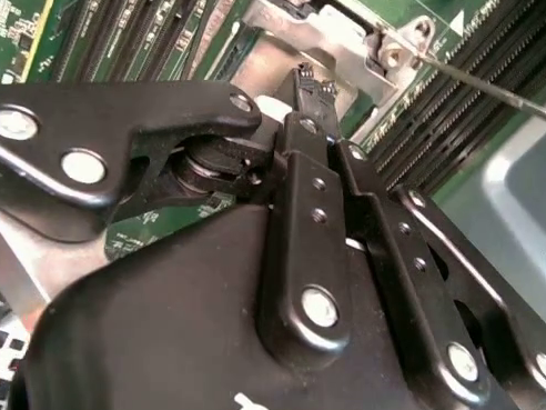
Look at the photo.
- viewer distance to the cover at x=307, y=35: 14.5cm
- Euclidean the thin locking lever at x=507, y=98–the cover at x=307, y=35: 6.5cm
- the thin locking lever at x=507, y=98 z-depth: 11.5cm
- pixel x=331, y=298 z-depth: 7.2cm
- pixel x=160, y=291/pixel x=142, y=55 closer to camera: pixel x=160, y=291
- distance from pixel x=142, y=55 to pixel x=196, y=296: 11.0cm
- pixel x=28, y=45 distance from viewpoint: 14.9cm
